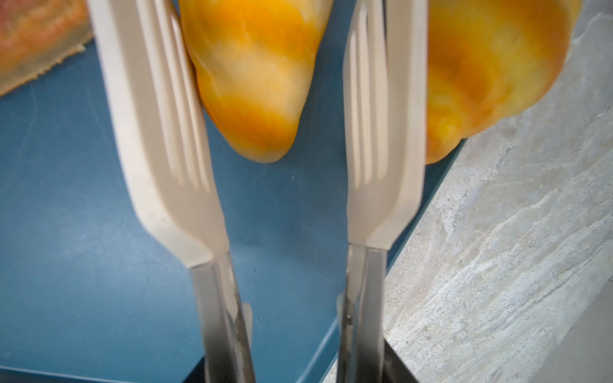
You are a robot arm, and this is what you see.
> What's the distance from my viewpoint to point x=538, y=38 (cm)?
The camera is 7.8 centimetres from point x=538, y=38.
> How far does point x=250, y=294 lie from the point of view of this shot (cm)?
13.9 centimetres from the camera.
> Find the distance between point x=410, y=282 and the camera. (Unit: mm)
Depth: 175 millimetres.
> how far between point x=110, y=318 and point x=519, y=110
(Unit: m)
Estimated: 0.231 metres.
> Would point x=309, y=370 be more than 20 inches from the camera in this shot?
No
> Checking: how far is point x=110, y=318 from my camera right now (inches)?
It's roughly 4.8 inches from the lens.
